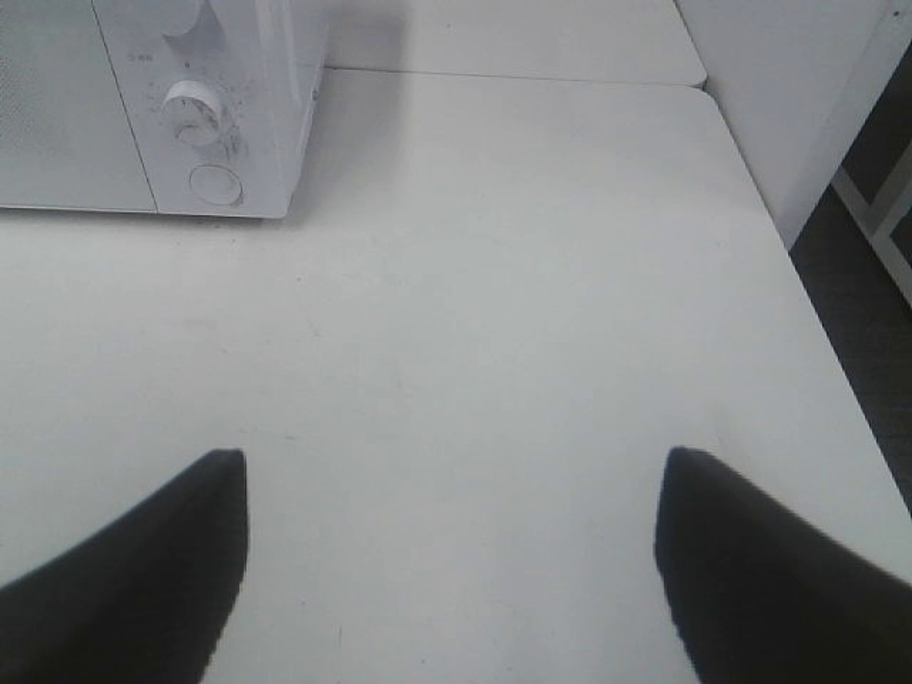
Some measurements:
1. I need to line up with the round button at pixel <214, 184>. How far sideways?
left 16.1 centimeters
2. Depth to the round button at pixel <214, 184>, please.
50.3 centimeters
